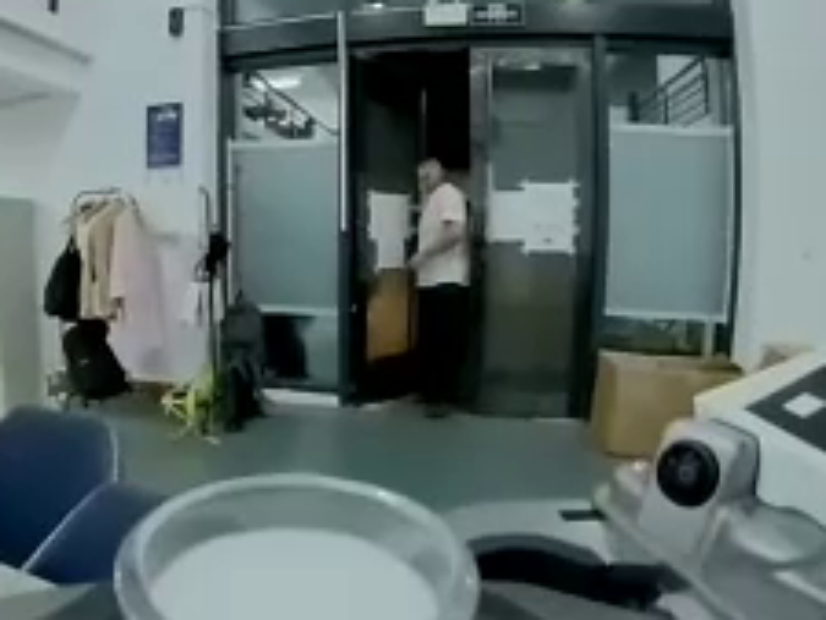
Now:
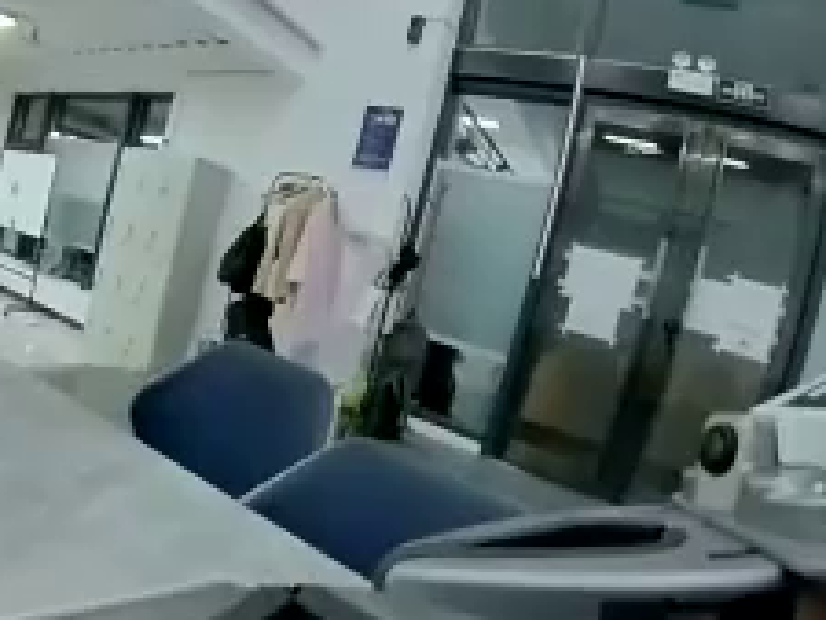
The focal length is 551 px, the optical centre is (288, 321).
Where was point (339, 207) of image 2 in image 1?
[141, 213]
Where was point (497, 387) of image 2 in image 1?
[338, 339]
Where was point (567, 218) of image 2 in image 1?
[359, 168]
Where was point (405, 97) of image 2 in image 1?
[181, 89]
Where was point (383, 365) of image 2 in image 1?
[226, 350]
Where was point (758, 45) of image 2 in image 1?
out of view
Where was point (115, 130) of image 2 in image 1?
out of view
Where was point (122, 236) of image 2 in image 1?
out of view
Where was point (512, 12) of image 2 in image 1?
out of view
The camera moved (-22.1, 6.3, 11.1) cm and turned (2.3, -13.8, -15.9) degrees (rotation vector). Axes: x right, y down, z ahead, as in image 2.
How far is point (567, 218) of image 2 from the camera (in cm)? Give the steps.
In image 1: (359, 168)
Lens distortion: too large to triangulate
Depth by eye ≈ 336.9 cm
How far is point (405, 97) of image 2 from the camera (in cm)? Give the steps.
In image 1: (181, 89)
Lens distortion: too large to triangulate
Depth by eye ≈ 365.4 cm
